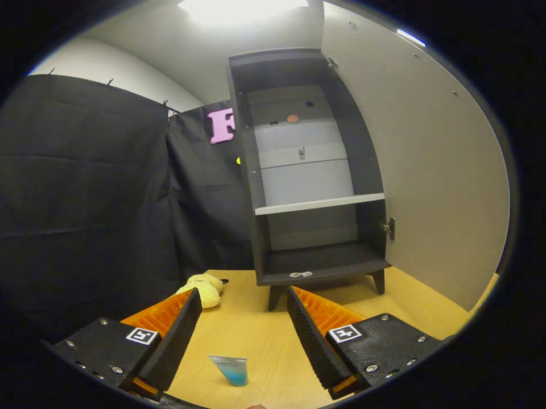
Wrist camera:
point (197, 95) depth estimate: 221.2 centimetres.
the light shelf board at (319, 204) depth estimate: 41.9 centimetres.
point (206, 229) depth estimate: 95.9 centimetres.
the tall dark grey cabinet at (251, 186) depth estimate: 43.4 centimetres.
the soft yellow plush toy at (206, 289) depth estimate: 44.5 centimetres.
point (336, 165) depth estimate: 68.0 centimetres.
